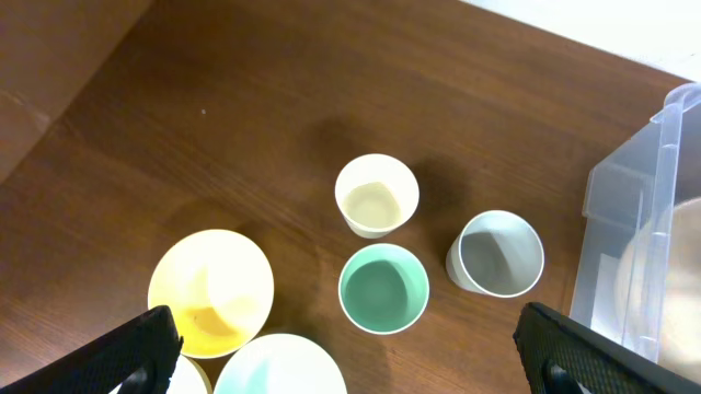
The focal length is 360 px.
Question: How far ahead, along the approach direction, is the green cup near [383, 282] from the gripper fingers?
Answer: Approximately 23.6 cm

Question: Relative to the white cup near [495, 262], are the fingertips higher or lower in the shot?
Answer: Lower

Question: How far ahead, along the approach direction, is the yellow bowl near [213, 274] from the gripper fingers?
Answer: Approximately 24.1 cm

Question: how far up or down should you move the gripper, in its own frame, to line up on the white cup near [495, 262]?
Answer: Down 16.2 cm

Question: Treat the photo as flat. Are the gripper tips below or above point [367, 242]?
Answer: Below

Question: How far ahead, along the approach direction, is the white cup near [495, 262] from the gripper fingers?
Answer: Approximately 24.8 cm

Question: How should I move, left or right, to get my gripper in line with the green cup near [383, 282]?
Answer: Right

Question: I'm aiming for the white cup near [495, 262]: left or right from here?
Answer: Right

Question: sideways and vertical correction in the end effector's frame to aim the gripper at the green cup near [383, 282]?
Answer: Right 3.6 cm / down 18.1 cm

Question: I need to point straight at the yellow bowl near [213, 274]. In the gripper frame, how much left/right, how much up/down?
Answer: Left 15.1 cm / down 17.3 cm

